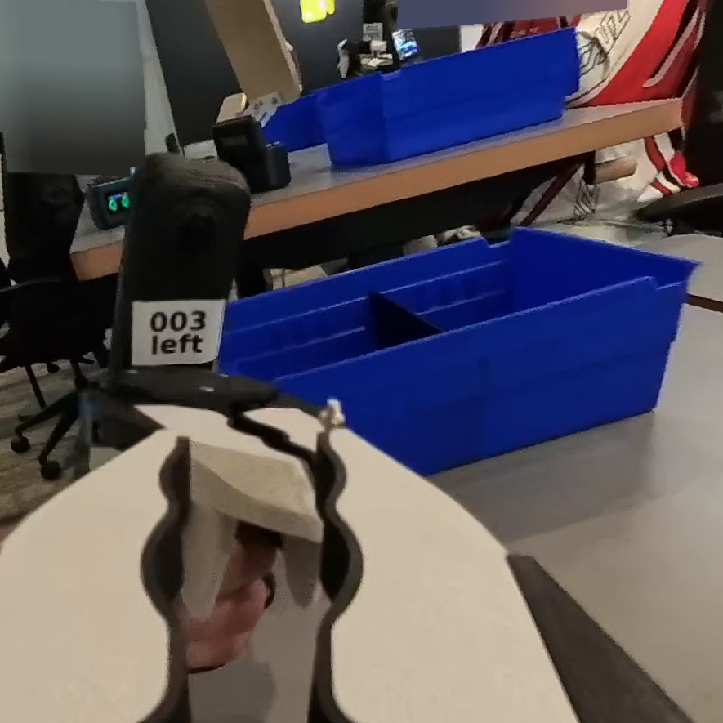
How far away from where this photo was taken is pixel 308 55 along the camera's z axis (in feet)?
12.899

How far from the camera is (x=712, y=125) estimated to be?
1642 millimetres

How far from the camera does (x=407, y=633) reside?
0.078m

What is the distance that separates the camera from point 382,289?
24.58 inches

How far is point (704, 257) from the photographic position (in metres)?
0.831

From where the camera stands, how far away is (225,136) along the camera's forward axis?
2.901 feet

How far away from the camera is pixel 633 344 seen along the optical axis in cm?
47.5

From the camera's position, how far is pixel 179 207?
0.826 feet

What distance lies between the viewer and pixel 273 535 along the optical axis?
235 mm
